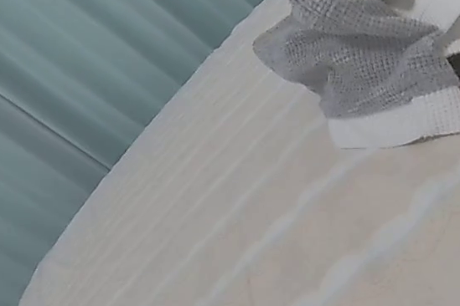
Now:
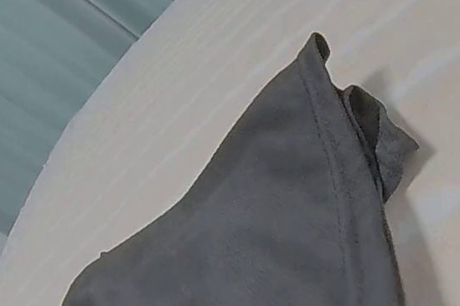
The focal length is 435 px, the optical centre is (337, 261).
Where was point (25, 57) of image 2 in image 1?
out of view
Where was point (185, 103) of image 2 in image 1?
out of view
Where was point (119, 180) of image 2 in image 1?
out of view
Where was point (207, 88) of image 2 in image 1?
out of view
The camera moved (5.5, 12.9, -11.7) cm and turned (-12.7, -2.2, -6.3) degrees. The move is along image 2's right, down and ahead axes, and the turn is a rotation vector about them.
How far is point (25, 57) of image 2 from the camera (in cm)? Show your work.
Match in image 1: out of view, so can't triangulate
Depth by eye ≈ 149.0 cm
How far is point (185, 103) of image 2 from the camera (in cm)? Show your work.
Match in image 1: out of view, so can't triangulate
Depth by eye ≈ 42.8 cm
